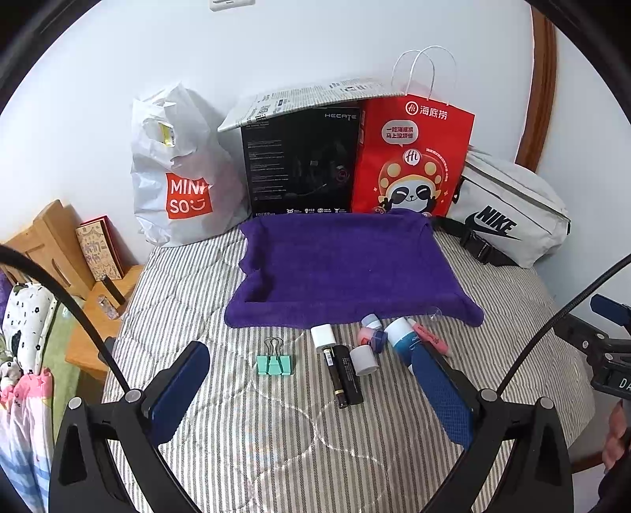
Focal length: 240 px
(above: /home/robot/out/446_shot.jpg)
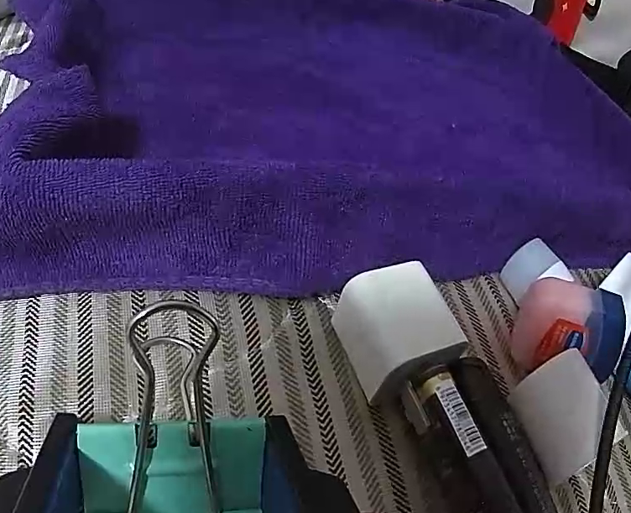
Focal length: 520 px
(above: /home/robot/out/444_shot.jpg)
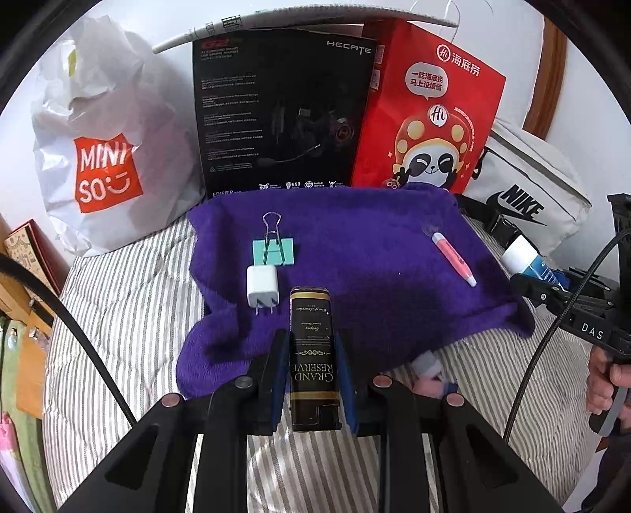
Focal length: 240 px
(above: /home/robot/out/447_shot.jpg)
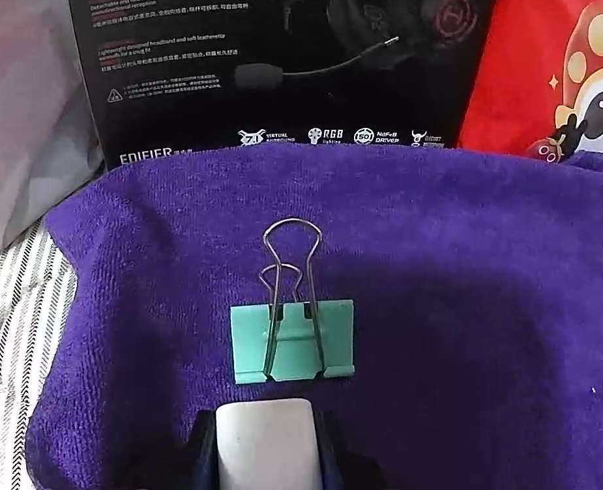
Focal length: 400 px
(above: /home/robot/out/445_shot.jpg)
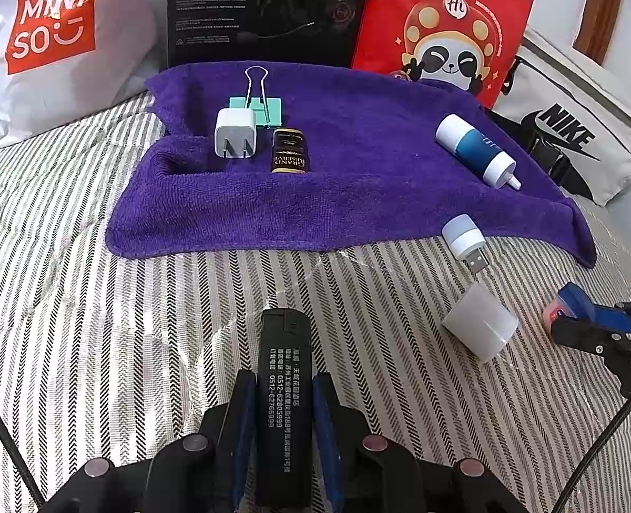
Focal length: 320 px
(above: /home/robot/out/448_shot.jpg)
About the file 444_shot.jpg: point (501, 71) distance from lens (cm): 33.5
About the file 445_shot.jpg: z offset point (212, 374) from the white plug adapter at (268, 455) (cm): 3.9
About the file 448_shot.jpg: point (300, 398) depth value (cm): 10.8
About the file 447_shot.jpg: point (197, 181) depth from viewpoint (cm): 28.5
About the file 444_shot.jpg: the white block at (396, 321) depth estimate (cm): 13.1
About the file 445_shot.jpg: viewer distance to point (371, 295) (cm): 15.9
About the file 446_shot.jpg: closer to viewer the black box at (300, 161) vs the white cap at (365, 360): white cap
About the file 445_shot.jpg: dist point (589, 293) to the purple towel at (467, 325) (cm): 9.2
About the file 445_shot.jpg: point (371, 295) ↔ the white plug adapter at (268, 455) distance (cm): 8.4
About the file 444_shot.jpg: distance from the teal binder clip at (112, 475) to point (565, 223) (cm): 17.6
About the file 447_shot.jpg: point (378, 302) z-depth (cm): 22.9
